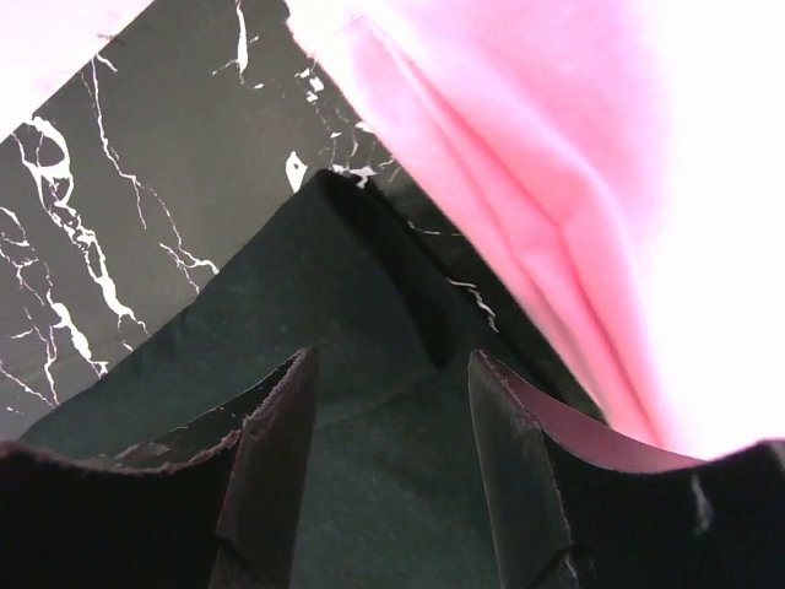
In this shot, the vertical image direction of the pink t-shirt @ (515, 135) with respect to the black t-shirt @ (282, 319) is up.
to line up with the gripper, the black t-shirt @ (282, 319) should go in the frame to the right.
Increasing the gripper's distance from the pink t-shirt @ (515, 135) requires a lateral move to the left.
